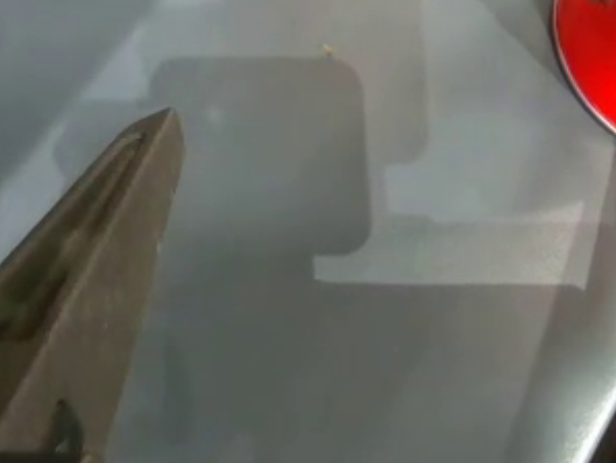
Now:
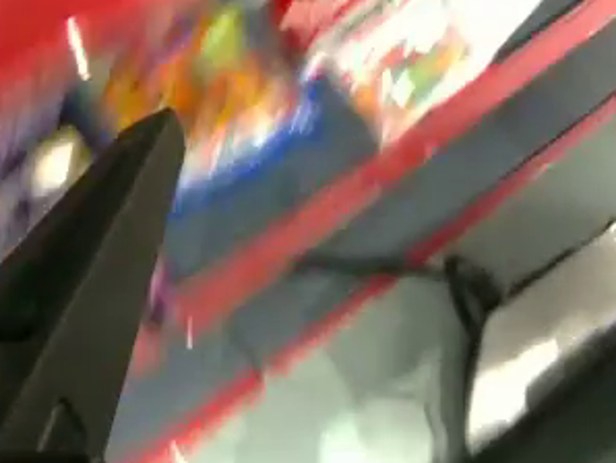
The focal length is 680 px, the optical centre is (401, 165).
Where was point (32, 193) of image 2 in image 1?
out of view
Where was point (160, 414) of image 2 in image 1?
out of view
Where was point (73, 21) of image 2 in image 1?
out of view
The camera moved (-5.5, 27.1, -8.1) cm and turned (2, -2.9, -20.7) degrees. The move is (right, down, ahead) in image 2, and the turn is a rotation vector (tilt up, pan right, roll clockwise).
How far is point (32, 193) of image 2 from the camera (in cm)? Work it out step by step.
In image 1: out of view, so can't triangulate
Depth by eye ≈ 53.2 cm
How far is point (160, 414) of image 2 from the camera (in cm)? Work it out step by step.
In image 1: out of view, so can't triangulate
Depth by eye ≈ 85.9 cm
